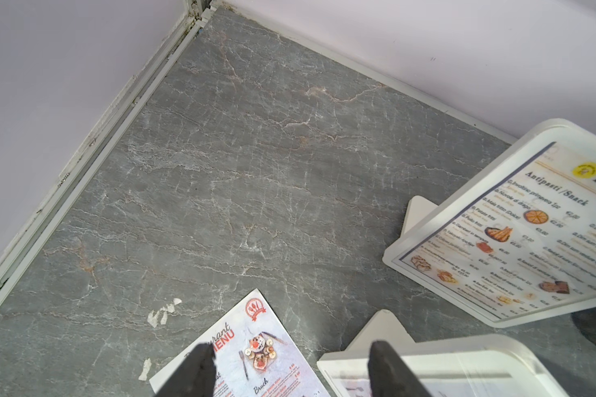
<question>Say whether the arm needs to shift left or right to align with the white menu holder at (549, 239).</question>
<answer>Right.</answer>
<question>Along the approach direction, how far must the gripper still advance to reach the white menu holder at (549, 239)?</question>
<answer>Approx. 13.6cm.</answer>
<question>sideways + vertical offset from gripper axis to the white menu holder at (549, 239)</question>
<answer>22.8cm to the right, then 4.4cm down.</answer>
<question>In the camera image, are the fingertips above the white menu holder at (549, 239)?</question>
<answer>No.</answer>
